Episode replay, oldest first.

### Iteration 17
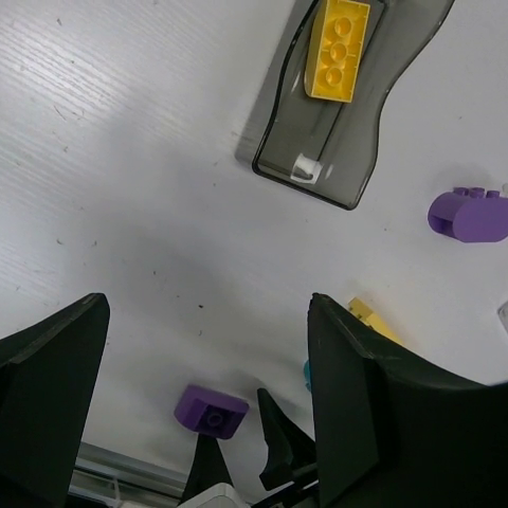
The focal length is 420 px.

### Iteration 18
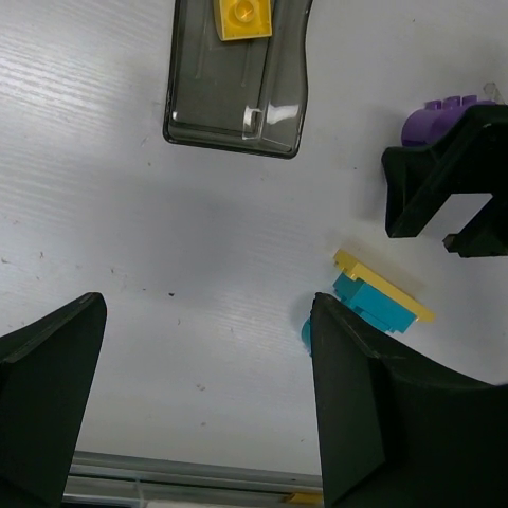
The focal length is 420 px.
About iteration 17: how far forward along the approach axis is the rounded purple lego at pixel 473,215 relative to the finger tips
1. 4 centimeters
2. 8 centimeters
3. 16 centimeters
3
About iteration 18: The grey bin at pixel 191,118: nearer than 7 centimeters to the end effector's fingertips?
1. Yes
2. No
2
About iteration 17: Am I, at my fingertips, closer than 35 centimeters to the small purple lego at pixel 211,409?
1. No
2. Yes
2
